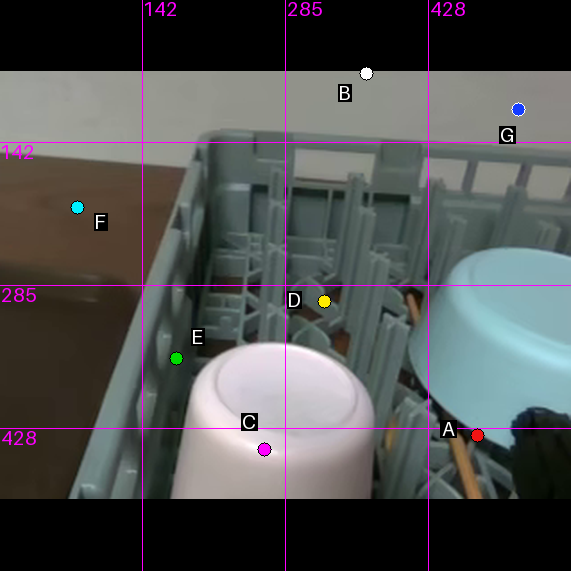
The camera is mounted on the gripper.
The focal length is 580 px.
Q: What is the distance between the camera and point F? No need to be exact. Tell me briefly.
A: 51 cm.
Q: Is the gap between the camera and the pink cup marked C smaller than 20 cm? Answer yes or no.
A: yes
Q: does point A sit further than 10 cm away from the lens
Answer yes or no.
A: yes
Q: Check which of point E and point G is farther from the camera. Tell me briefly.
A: The more distant is point G.
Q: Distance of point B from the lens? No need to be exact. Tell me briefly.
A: It's 55 cm away.
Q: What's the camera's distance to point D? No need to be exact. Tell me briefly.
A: About 41 cm.
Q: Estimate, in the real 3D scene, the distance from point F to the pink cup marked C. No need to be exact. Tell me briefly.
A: That's roughly 41 cm.
